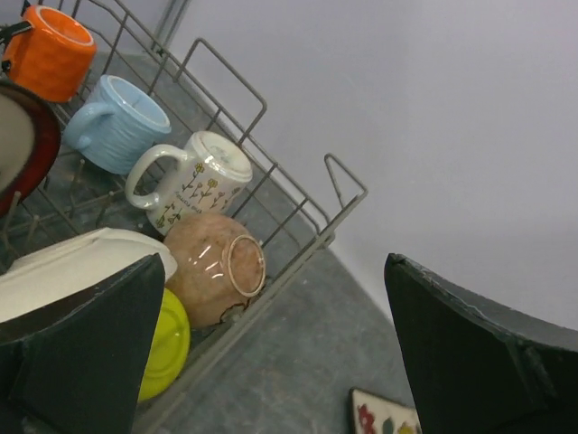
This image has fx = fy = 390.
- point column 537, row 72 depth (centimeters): 56
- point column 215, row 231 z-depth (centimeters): 40
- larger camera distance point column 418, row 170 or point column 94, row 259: point column 418, row 170
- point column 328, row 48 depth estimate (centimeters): 70
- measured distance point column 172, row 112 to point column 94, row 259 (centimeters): 55
